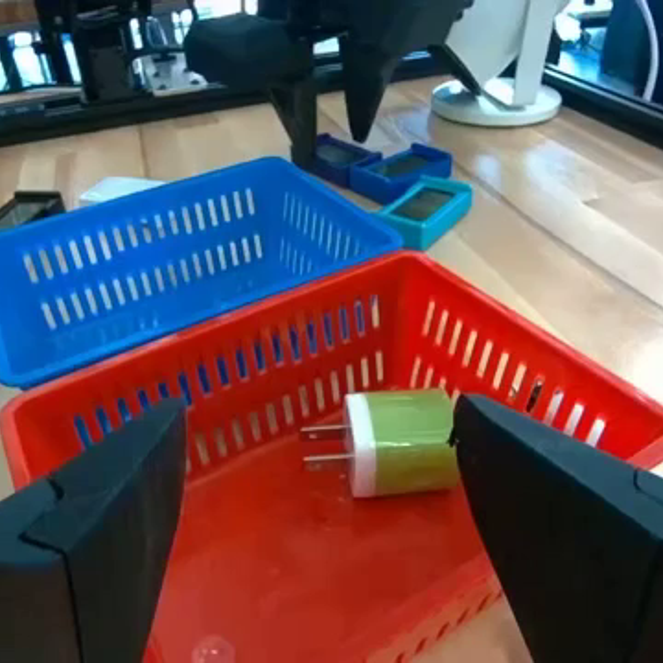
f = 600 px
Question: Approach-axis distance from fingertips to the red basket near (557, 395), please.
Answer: About 0.068m.

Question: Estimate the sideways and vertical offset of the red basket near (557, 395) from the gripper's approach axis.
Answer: Right by 0.074m and down by 0.026m.

